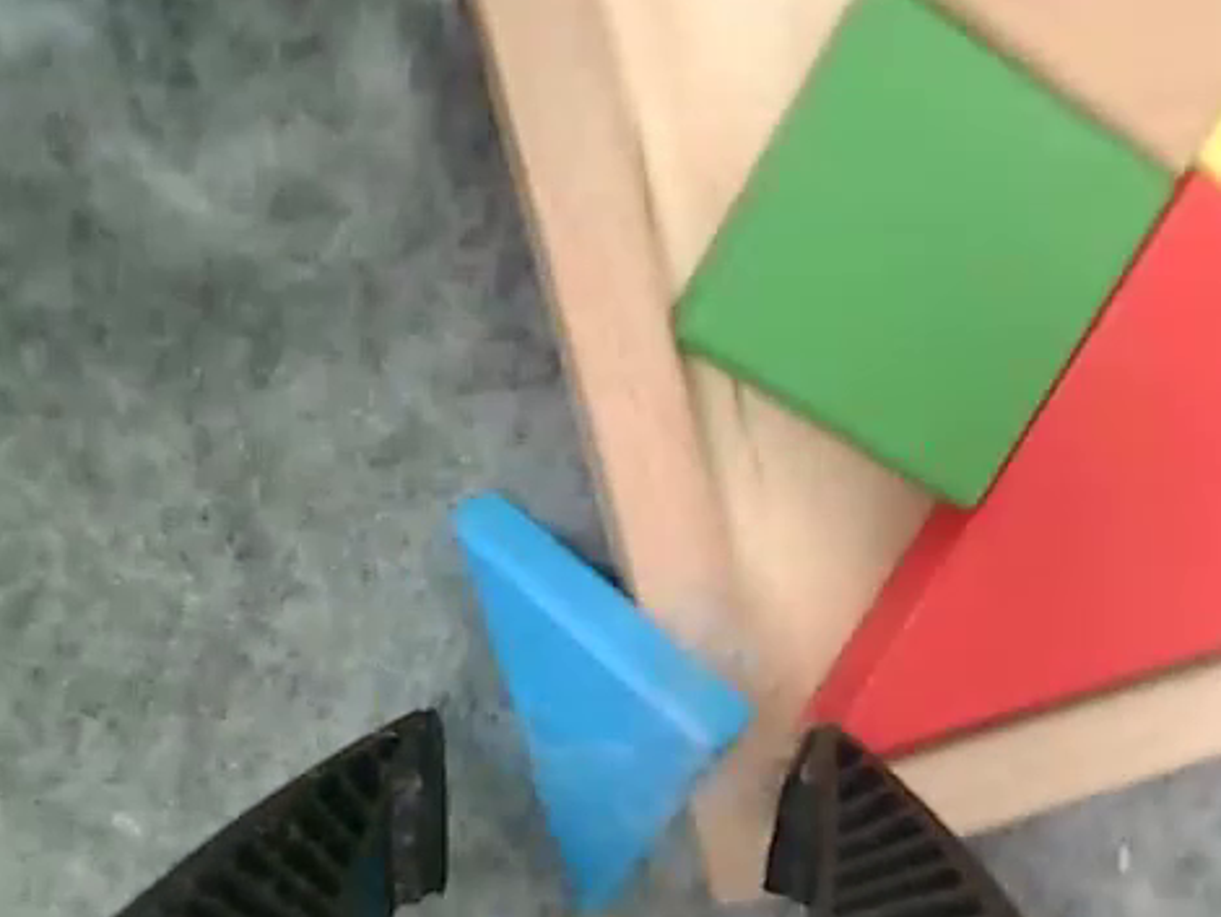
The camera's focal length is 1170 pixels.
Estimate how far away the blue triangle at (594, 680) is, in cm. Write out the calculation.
Real size ≈ 2.0 cm
Endpoints: (511, 709), (686, 650)
Size in the image = √((686 − 511)² + (709 − 650)²) = 185 px
Distance = focal length × real size / size in the image = 1170 × 2.0 / 185 = 12.6 cm
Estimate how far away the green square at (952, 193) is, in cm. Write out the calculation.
Real size ≈ 4.0 cm
Endpoints: (812, 419), (1029, 71)
Size in the image = √((1029 − 812)² + (419 − 71)²) = 410 px
Distance = focal length × real size / size in the image = 1170 × 4.0 / 410 = 11.4 cm
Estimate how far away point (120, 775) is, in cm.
13.0
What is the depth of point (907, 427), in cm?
12.1
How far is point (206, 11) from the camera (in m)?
0.11
